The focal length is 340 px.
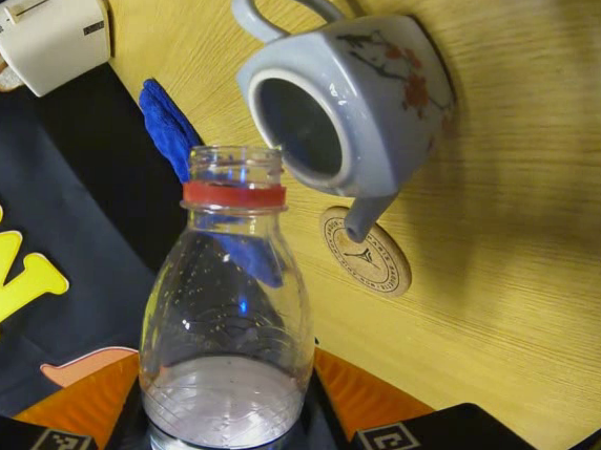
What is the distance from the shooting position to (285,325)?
0.292 ft

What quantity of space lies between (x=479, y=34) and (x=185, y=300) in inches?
4.91

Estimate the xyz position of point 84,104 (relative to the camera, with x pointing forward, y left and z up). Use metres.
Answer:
(0.458, 0.370, 0.245)

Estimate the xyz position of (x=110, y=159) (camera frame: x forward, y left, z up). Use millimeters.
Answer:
(505, 330, 131)

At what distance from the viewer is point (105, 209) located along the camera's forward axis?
1.685ft

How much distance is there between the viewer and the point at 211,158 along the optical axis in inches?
3.34

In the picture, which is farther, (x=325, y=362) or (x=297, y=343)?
(x=325, y=362)

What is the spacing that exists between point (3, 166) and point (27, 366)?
1.681 ft

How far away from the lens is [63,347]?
1.725 feet

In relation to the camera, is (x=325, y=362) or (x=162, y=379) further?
(x=325, y=362)

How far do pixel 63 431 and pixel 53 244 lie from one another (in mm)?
573

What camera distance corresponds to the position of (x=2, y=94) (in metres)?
0.354

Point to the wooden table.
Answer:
(556, 146)

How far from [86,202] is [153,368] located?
0.536 m

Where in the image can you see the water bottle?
[225,335]

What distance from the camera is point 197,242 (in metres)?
0.088

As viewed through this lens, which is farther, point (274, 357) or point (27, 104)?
point (27, 104)

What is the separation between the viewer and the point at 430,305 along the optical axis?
20.7 centimetres

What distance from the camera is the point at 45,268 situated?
47.6 centimetres
